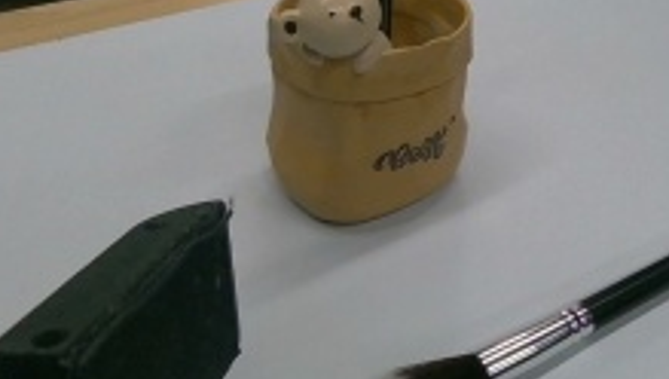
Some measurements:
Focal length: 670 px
Identify whichever of the holder seen at (365,111) and the point at (487,102) lies farther from the camera. -> the point at (487,102)
Identify whichever of the point at (340,221) and the brush seen at (551,337) lies farther from the camera. -> the point at (340,221)
Identify whichever of the point at (123,117) and the point at (401,328) lies farther from the camera. -> the point at (123,117)
Identify whichever of the point at (612,114) and the point at (416,132) lies farther from the camera. -> the point at (612,114)
Judge whether the point at (181,80) lies more than 23cm away from the camera. -> yes
Any idea how far the holder seen at (365,111) is from the brush seen at (551,337) (centimeters)? -> about 10.3cm
Measure the straight-line distance from the point at (123,117) to the point at (612,114). (Unit: centimeters) -> about 24.6cm
